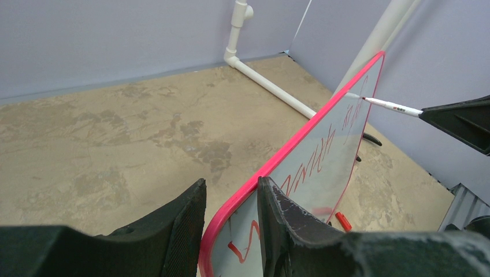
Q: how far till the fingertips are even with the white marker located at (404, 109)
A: 178 millimeters
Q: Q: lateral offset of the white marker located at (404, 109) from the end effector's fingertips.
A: 224 millimeters right
